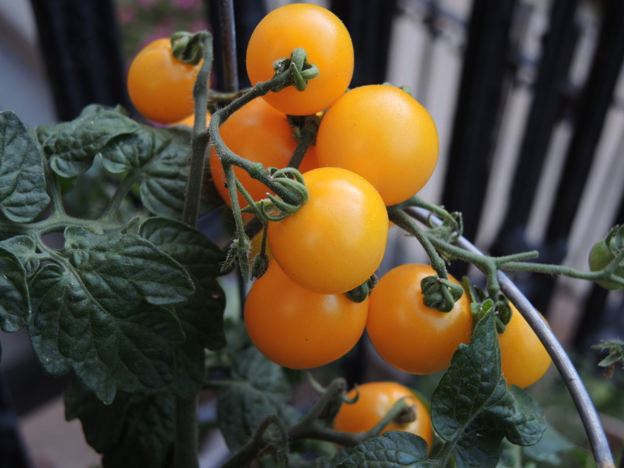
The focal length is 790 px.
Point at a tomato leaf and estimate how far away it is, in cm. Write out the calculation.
Pixel: (200, 304)
Edges: (183, 223), (198, 390)
Size in pixels = sqrt((198 - 183)**2 + (390 - 223)**2) = 168 px
Physical size ~ 4.5 cm
Depth = focal length * physical size / size in pixels = 790 * 4.5 / 168 = 21.2 cm
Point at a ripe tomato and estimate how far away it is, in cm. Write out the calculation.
Pixel: (333, 233)
Edges: (305, 287), (361, 177)
Size in pixels = sqrt((361 - 305)**2 + (287 - 177)**2) = 123 px
Physical size ~ 2.7 cm
Depth = focal length * physical size / size in pixels = 790 * 2.7 / 123 = 17.3 cm
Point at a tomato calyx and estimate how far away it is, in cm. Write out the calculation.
Pixel: (284, 192)
Edges: (242, 212), (303, 180)
Size in pixels = sqrt((303 - 242)**2 + (212 - 180)**2) = 69 px
Physical size ~ 1.5 cm
Depth = focal length * physical size / size in pixels = 790 * 1.5 / 69 = 17.2 cm
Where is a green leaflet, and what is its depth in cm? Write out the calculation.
Pixel: (108, 312)
Edges: (93, 234), (125, 390)
Size in pixels = sqrt((125 - 93)**2 + (390 - 234)**2) = 159 px
Physical size ~ 3.8 cm
Depth = focal length * physical size / size in pixels = 790 * 3.8 / 159 = 18.9 cm
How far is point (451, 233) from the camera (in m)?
0.205
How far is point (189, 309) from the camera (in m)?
0.209
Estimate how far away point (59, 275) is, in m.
0.187
